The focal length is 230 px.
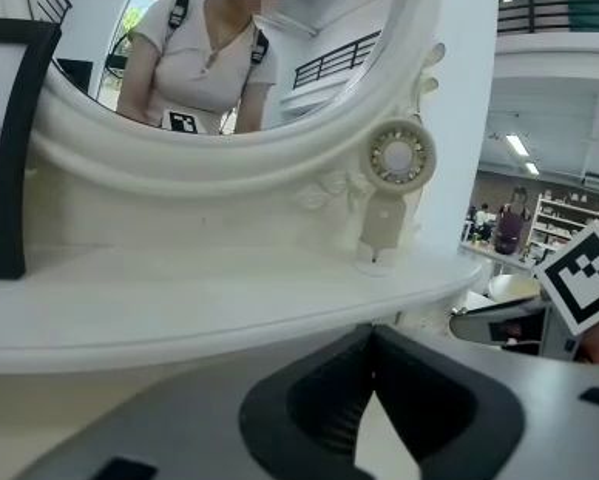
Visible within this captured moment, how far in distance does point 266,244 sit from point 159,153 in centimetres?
12.4

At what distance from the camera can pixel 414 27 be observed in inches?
7.94

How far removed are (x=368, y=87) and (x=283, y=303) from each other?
0.233 meters

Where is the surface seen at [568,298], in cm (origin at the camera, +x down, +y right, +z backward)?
(5.5, 19.4, -9.9)

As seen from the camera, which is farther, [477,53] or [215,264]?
[477,53]

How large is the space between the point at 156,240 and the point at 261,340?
122 millimetres

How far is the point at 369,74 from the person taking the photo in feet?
0.723

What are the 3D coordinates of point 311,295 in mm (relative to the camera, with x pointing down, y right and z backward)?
(41, 8, -175)

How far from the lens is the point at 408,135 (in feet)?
0.554

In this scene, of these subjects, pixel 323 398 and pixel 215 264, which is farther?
pixel 215 264

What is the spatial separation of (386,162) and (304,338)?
0.507 ft

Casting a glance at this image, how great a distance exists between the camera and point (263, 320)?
14.3cm

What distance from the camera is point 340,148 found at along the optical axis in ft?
0.731

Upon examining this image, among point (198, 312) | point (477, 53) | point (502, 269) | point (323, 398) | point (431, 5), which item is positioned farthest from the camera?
point (502, 269)

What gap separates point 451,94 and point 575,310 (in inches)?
17.51

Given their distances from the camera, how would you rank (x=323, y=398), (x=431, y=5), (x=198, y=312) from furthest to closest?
1. (x=431, y=5)
2. (x=198, y=312)
3. (x=323, y=398)

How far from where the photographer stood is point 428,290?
0.623ft

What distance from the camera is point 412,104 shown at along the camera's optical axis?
0.254m

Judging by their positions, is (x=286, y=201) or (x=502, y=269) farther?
(x=502, y=269)

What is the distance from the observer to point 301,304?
6.41 inches

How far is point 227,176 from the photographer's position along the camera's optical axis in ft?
0.613

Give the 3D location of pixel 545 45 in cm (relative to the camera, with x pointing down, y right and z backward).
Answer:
(-192.2, 228.1, -93.0)

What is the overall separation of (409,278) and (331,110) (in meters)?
0.190
